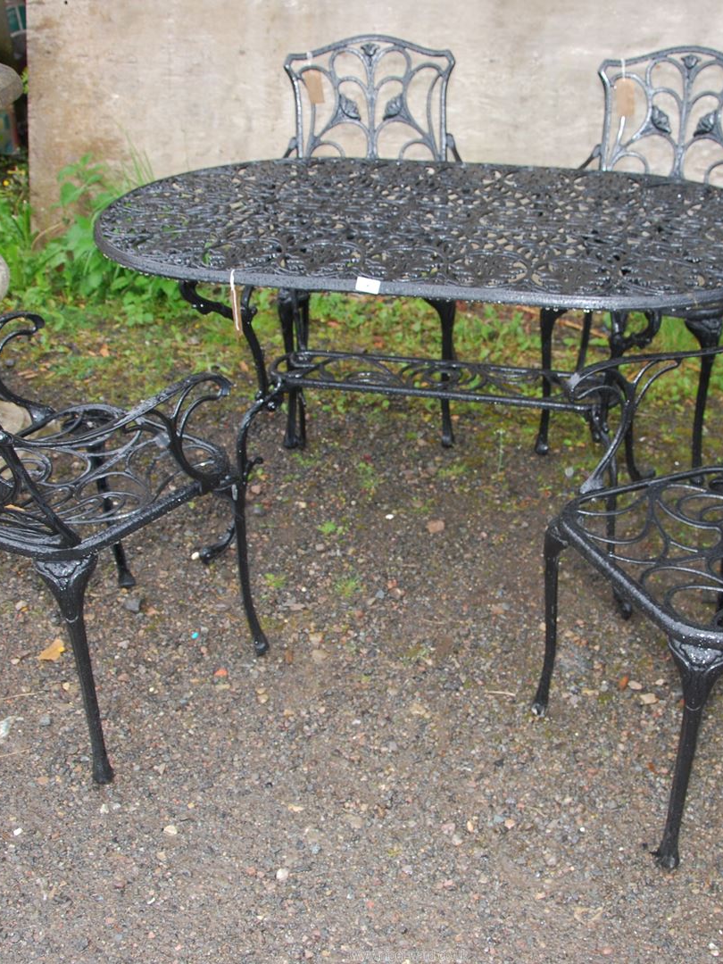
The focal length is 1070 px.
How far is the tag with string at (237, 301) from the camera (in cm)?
265.8
